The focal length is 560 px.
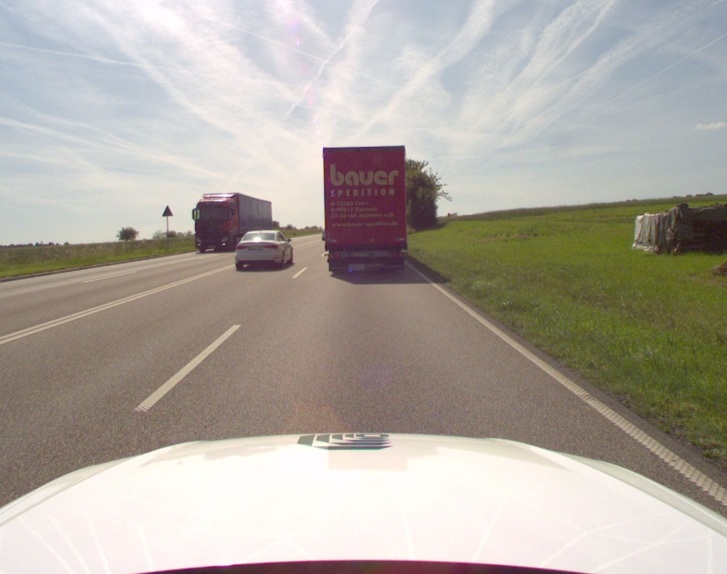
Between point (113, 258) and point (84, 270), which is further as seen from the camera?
point (113, 258)

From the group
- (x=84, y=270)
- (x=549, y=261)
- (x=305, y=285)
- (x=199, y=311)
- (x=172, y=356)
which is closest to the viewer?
(x=172, y=356)

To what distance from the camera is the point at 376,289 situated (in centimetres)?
1312

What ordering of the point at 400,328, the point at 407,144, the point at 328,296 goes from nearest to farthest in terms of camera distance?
1. the point at 400,328
2. the point at 328,296
3. the point at 407,144

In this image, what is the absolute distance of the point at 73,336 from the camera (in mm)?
8025

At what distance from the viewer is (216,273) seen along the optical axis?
18.1 meters

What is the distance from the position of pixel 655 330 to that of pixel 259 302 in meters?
6.92

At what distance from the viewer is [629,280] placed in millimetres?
12608

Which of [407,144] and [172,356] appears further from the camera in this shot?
[407,144]

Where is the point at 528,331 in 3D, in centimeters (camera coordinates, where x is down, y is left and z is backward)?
(58, -225, -800)

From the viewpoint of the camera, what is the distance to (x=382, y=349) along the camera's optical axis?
6902 mm

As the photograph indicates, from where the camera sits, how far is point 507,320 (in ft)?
29.5

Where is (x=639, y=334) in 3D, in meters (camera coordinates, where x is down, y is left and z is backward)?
(0.56, -3.44, -7.35)

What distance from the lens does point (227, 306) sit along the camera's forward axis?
35.5 ft

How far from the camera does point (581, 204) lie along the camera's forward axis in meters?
80.7

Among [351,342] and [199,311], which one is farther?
[199,311]

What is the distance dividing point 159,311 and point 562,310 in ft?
23.0

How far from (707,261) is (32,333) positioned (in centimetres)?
1699

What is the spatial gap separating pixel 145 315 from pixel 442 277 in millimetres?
8149

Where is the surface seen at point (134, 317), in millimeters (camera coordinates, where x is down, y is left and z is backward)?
(502, 3939, -9459)

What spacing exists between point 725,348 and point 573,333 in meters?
1.65

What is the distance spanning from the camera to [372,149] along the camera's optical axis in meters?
16.6

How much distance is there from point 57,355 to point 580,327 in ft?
21.9
